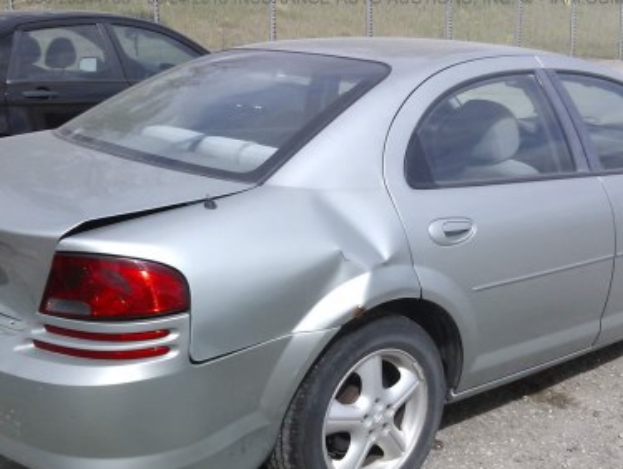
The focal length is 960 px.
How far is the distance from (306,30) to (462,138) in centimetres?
1839

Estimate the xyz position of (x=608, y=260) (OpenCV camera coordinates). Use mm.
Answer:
(1247, 108, 4009)

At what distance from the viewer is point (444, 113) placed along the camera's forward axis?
3.60 metres

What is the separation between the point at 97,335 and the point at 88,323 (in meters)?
0.04

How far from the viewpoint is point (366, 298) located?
120 inches

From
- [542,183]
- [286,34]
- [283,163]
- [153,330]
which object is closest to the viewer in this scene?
[153,330]

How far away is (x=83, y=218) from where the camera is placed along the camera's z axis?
2.74m

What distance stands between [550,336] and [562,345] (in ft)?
0.37

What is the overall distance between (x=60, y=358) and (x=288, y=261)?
0.72m

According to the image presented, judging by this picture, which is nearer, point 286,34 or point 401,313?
point 401,313

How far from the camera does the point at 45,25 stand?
6.95 m

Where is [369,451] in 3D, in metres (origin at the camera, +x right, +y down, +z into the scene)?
(0.21, 0.77, 3.38)

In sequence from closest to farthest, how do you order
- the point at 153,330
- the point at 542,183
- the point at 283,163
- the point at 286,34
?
the point at 153,330 → the point at 283,163 → the point at 542,183 → the point at 286,34

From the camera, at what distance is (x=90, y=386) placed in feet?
8.67

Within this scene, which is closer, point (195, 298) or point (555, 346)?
point (195, 298)

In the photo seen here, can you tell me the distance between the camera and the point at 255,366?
2.84 metres

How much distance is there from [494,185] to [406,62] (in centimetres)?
58

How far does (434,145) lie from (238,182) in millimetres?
799

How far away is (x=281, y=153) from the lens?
323cm

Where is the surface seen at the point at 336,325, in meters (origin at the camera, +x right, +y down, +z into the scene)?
(0.08, 0.28, 2.99)

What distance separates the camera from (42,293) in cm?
275

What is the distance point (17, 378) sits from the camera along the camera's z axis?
108 inches
